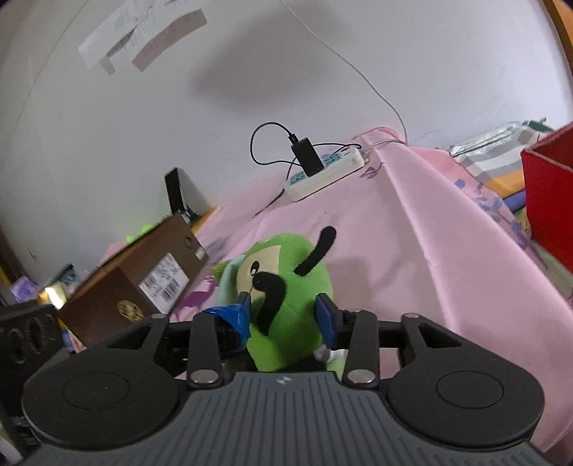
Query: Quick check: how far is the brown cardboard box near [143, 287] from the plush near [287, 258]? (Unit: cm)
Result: 26.8 cm
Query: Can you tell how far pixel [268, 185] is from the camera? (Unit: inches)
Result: 30.3 in
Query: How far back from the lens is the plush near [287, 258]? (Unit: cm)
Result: 15.5 cm
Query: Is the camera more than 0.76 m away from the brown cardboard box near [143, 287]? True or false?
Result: false
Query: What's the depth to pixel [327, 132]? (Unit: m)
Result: 0.733 m
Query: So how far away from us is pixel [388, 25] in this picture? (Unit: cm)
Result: 54.6 cm
